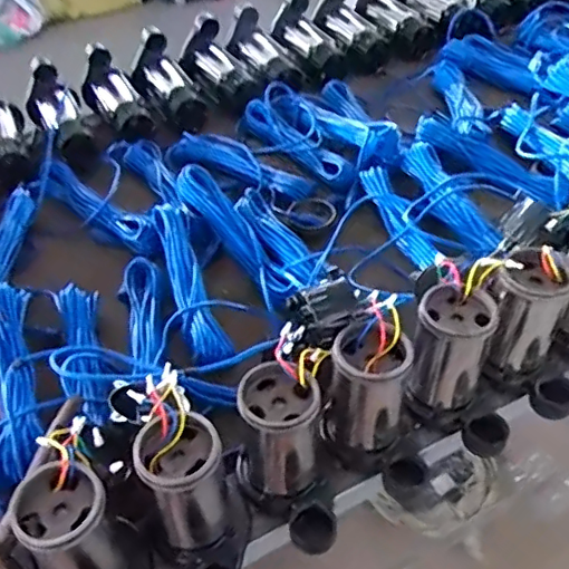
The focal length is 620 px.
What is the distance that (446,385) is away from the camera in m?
0.837

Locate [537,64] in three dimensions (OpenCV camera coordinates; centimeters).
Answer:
(60.0, -52.4, 156.7)

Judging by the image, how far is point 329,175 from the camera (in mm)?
1288

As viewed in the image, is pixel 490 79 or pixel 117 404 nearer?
pixel 117 404

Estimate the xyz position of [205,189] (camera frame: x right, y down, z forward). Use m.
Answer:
(-0.150, -0.181, 1.190)

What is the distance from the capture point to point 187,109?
4.723 feet

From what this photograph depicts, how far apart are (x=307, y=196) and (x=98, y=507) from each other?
80.3 centimetres

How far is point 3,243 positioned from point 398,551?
1.154m

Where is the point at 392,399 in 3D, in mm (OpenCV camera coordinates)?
(126, 137, 740)

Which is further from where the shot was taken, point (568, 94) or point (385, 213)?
point (568, 94)

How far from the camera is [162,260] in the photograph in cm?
103.8

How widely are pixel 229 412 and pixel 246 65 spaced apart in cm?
103.0

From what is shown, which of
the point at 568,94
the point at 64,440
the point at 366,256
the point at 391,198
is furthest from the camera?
the point at 568,94

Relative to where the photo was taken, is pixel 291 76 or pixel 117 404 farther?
pixel 291 76

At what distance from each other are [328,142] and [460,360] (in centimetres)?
69.1

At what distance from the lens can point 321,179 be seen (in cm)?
128.2

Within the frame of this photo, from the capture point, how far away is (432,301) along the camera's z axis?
0.799 m

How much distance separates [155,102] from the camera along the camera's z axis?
152.2cm

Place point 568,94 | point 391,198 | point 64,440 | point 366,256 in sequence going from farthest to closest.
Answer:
point 568,94, point 391,198, point 366,256, point 64,440

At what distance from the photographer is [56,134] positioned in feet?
4.590

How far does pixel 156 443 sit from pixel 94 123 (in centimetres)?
97.9

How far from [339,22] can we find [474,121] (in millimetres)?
542

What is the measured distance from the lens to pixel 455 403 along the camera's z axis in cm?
85.0
